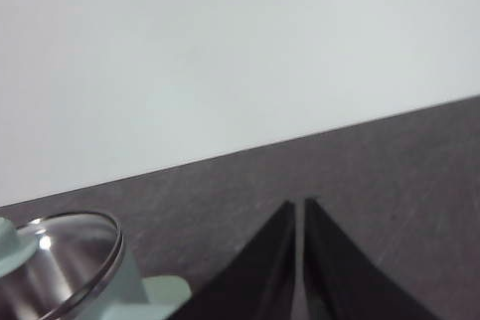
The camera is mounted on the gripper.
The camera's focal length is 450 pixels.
Compute the distance along the gripper's forward axis from the finger tips to the lid located at 42,272. A rough figure will do.
approx. 19 cm
how far should the hand go to the side and up or down to be in front of the lid located at 42,272
A rough figure will do.
21 cm left and 18 cm down
